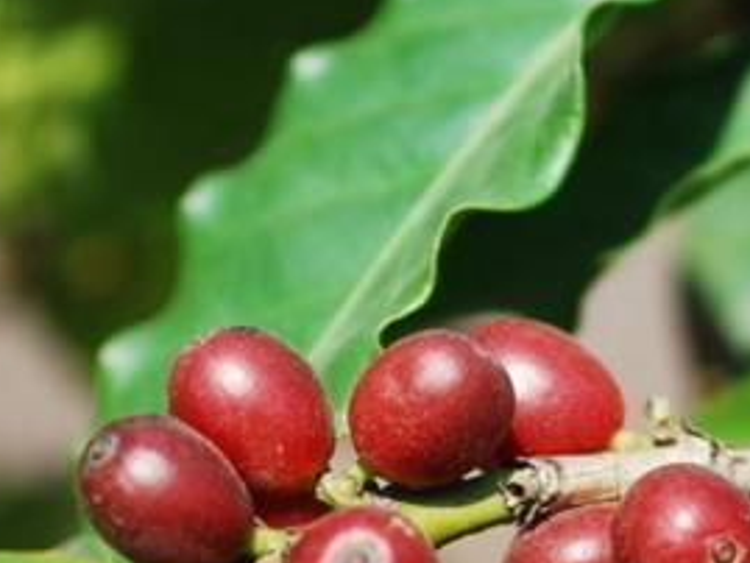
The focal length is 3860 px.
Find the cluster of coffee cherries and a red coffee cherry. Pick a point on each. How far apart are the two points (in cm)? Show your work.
Cluster of coffee cherries: pixel (726, 530), depth ≈ 32.9 cm
Red coffee cherry: pixel (165, 497), depth ≈ 32.5 cm
Difference across the image ≈ 4.7 cm
Depth difference = 32.9 - 32.5 = 0.4 cm
Straight-line distance = √(difference across the image² + depth difference²) = √(4.7² + 0.4²) = 4.7 cm
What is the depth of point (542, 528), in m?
0.34
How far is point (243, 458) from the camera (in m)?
0.34
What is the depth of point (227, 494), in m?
0.33
